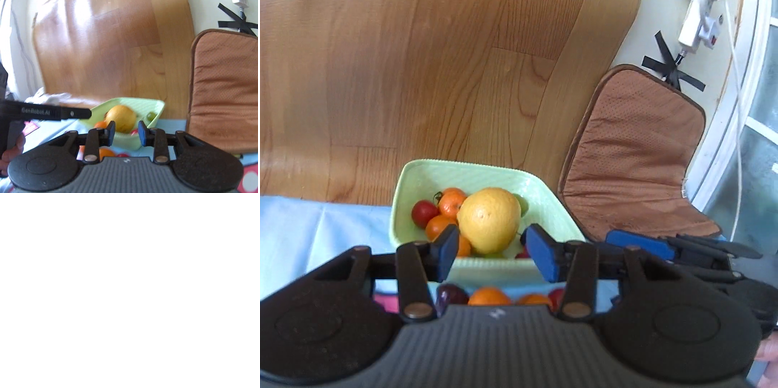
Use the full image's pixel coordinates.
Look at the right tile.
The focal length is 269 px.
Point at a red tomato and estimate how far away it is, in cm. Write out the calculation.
Position in the image: (423, 213)
Endpoints: (414, 204), (430, 219)
Size in pixels = sqrt((430 - 414)^2 + (219 - 204)^2) = 22 px
True size: about 2.3 cm
Distance = focal length * true size / size in pixels = 269 * 2.3 / 22 = 28.1 cm
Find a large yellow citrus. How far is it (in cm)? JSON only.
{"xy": [489, 219], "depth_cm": 22.7}
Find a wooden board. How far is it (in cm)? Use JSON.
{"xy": [418, 47], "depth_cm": 25.3}
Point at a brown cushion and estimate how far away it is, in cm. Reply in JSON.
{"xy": [634, 158], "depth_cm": 43.2}
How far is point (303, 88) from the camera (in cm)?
23.6
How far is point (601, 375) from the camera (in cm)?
3.7
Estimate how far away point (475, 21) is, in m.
0.25
